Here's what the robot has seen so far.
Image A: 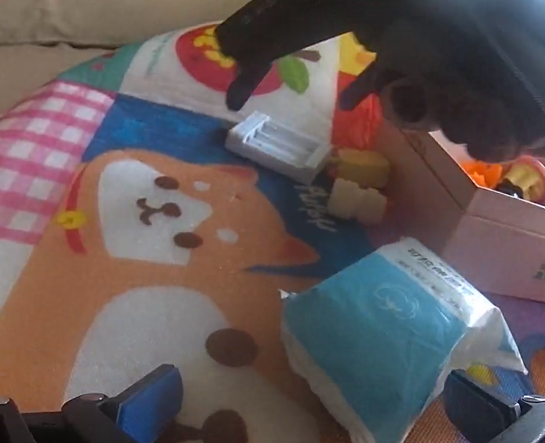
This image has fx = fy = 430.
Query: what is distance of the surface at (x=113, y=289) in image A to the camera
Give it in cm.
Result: 19.2 centimetres
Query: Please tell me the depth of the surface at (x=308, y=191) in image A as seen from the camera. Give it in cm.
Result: 32.3 centimetres
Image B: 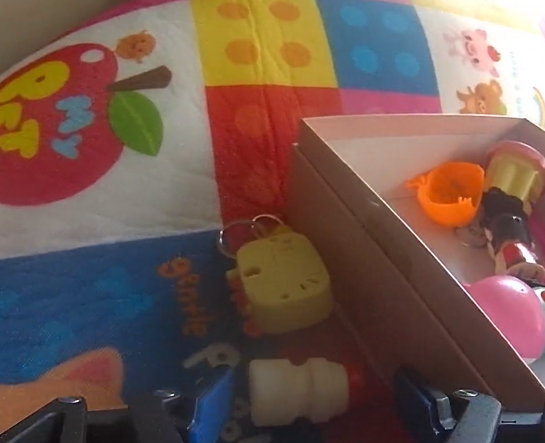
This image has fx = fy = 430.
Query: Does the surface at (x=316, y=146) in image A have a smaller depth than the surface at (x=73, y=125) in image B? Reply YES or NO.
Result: NO
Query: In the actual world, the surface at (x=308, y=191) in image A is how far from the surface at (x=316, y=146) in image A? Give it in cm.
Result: 5.2 centimetres
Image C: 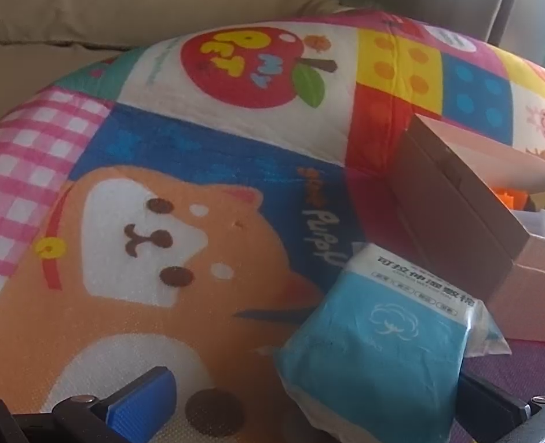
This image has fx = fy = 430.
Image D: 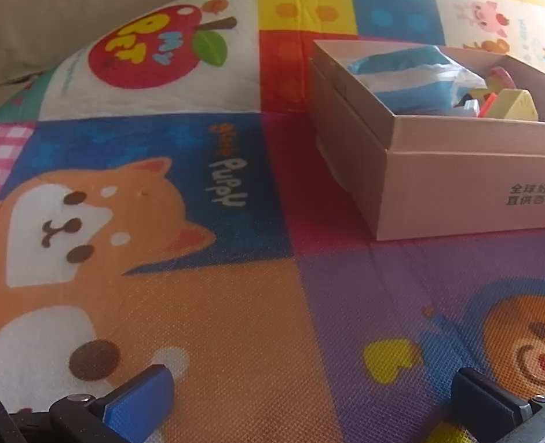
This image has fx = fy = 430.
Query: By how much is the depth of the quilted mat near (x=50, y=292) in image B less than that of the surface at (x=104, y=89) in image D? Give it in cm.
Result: 15.4 centimetres
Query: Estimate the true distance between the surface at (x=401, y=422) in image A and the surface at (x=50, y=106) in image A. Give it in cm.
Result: 31.6 centimetres
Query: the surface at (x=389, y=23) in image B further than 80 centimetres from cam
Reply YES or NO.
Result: NO
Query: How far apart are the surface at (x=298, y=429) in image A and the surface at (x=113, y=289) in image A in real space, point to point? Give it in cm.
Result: 10.6 centimetres
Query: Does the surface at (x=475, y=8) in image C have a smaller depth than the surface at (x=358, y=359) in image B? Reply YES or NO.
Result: NO
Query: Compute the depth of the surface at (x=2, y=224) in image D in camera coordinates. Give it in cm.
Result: 24.5 centimetres
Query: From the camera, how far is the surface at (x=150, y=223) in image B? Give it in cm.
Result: 23.9 centimetres
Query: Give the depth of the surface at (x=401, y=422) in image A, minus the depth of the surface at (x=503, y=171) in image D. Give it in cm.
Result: -7.3 centimetres
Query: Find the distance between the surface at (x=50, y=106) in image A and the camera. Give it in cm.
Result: 29.7 centimetres
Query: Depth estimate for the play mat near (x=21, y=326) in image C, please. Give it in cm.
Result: 15.7 centimetres
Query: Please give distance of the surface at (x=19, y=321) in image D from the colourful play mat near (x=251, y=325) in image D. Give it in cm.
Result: 11.4 centimetres
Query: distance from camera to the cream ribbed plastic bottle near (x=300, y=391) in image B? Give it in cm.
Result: 15.6 centimetres
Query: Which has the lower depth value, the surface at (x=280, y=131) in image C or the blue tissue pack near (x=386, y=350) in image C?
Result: The blue tissue pack near (x=386, y=350) in image C
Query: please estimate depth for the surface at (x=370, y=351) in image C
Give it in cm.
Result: 13.5 centimetres
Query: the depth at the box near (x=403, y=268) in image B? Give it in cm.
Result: 16.1 centimetres
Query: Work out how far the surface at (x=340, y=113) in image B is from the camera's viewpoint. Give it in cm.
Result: 29.8 centimetres
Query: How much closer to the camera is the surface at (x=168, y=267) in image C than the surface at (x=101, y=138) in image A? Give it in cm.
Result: 8.3 centimetres
